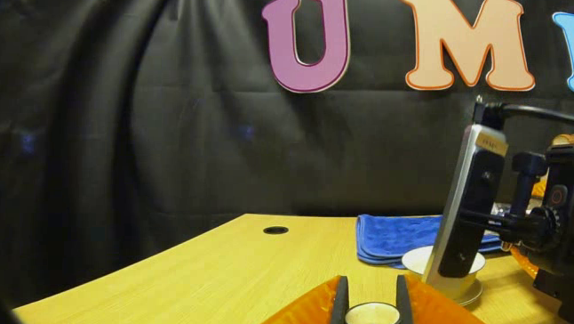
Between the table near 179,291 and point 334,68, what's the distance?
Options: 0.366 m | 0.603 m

0.603 m

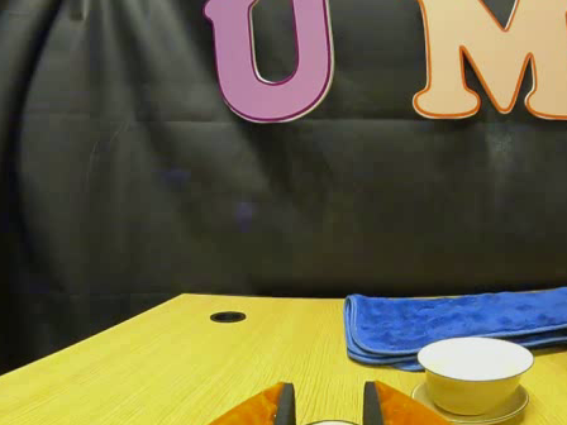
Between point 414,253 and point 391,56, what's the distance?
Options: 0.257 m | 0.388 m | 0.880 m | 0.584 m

0.388 m

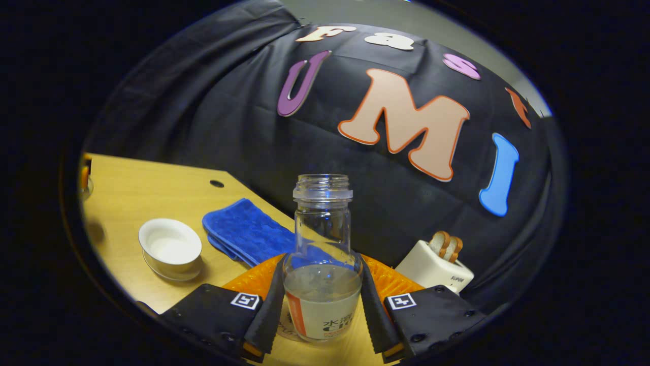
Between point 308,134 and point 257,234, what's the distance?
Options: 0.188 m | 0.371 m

0.371 m

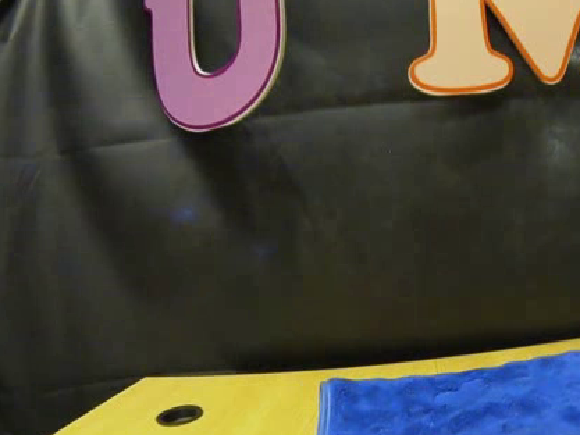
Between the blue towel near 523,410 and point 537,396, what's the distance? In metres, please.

0.022 m

